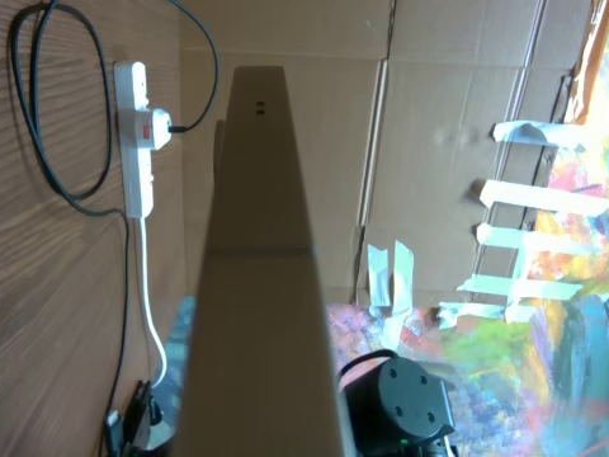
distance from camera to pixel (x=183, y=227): 0.978 meters.
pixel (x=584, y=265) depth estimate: 1.150 meters.
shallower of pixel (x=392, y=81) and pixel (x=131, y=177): Pixel (x=131, y=177).
